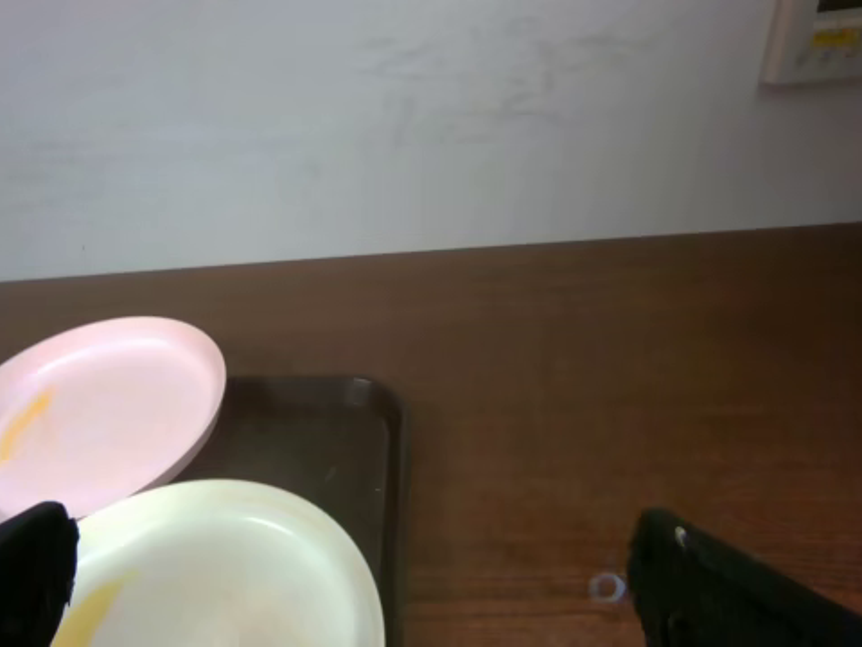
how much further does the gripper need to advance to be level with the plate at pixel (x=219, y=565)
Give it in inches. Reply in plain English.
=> The forward distance from the fingertips along the gripper's pointing direction to the plate at pixel (x=219, y=565) is 5.4 in.
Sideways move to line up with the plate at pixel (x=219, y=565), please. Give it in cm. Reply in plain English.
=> The side-to-side move that centers the gripper on the plate at pixel (x=219, y=565) is 6.4 cm to the left.
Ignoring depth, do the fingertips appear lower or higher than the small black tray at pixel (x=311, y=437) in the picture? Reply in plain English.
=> The fingertips are lower in the picture.
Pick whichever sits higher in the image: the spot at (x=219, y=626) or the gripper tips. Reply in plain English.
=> The gripper tips are higher in the image.
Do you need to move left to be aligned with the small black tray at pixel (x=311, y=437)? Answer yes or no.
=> Yes.
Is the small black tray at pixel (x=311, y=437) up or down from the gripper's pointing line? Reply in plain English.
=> For pointing at the small black tray at pixel (x=311, y=437), the required vertical shift in the gripper's frame is down.
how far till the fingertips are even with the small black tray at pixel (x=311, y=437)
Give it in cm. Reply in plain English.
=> The approach-axis offset between the TCP and the small black tray at pixel (x=311, y=437) is 23.5 cm.
